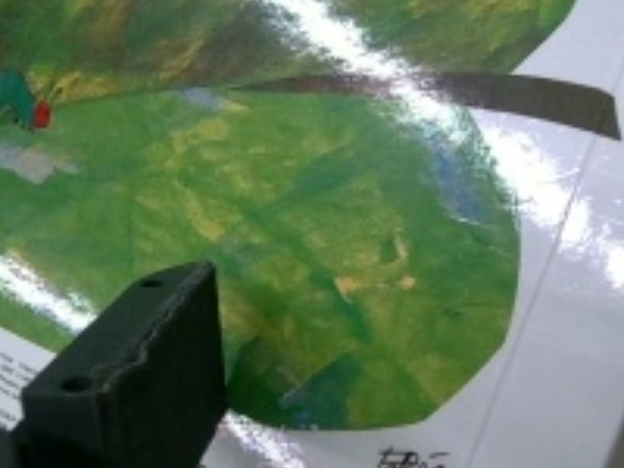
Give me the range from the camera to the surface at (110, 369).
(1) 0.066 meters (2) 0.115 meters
1
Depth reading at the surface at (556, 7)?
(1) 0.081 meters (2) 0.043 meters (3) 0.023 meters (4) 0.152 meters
1
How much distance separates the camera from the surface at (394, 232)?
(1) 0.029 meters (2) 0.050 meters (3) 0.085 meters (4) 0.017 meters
3
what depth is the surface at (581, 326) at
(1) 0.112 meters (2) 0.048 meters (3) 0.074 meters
3
